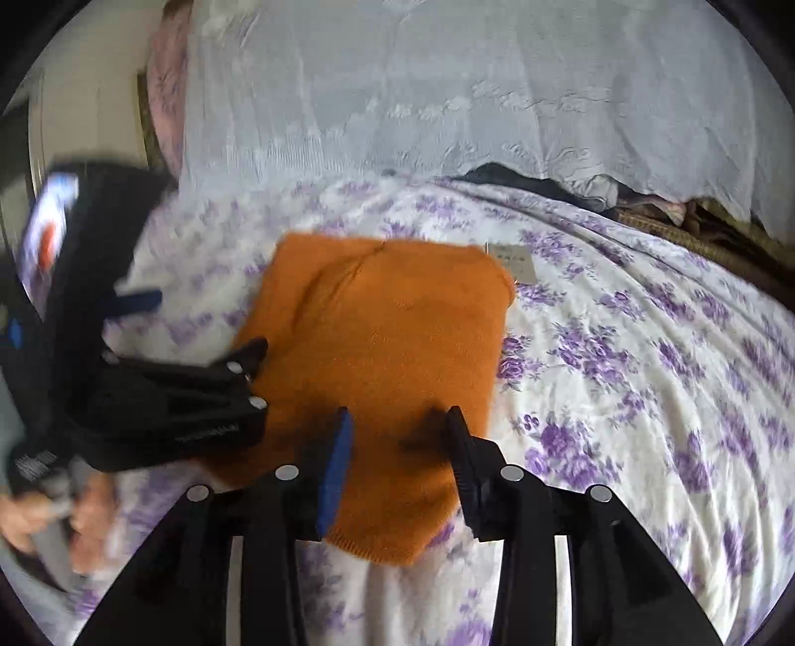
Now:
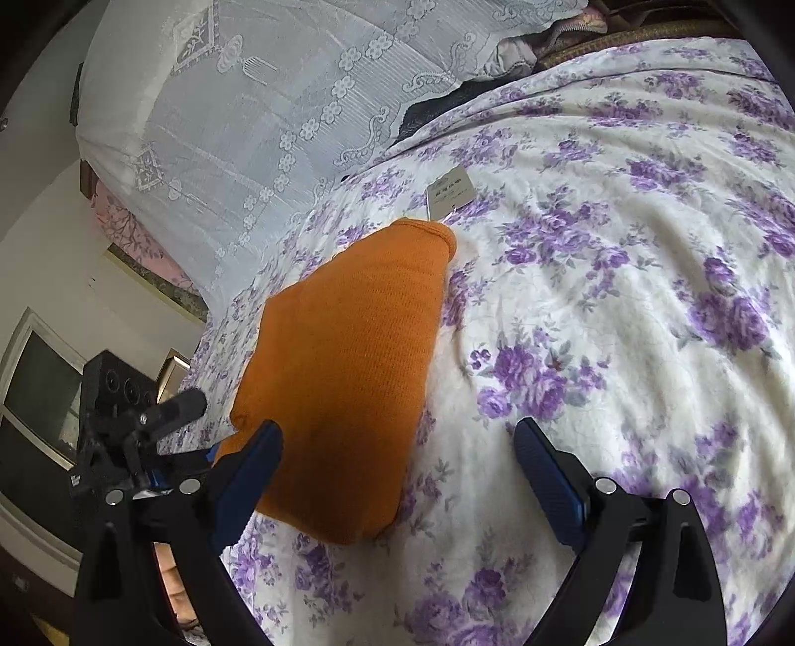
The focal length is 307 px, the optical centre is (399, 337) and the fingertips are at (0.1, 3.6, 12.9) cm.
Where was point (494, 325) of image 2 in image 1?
[546, 403]
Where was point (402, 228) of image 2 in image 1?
[487, 267]
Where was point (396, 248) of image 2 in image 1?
[477, 280]
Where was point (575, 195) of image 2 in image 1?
[619, 340]
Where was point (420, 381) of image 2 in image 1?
[483, 416]
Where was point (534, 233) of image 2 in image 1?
[582, 348]
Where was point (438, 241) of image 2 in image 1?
[507, 300]
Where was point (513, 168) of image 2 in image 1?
[574, 285]
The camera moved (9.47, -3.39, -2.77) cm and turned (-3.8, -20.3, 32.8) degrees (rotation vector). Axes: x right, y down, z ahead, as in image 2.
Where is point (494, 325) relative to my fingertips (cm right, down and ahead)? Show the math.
Same point in image 1: (546, 403)
Lens distortion: too large to triangulate
Depth ~ 15.5 cm
Right of the camera ~ 5.0 cm
Down from the camera ~ -0.7 cm
From the fingertips = (right, down, depth) - fingertips = (5.0, -0.7, 15.5) - (0.1, 3.6, 12.9) = (4.9, -4.3, 2.6) cm
Between the fingers? no
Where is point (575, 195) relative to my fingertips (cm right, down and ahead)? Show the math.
Same point in image 1: (619, 340)
Lens distortion: too large to triangulate
Depth ~ 15.8 cm
Right of the camera ~ 11.4 cm
Down from the camera ~ -9.2 cm
From the fingertips = (right, down, depth) - fingertips = (11.4, -9.2, 15.8) - (0.1, 3.6, 12.9) = (11.3, -12.8, 2.9) cm
Between the fingers? no
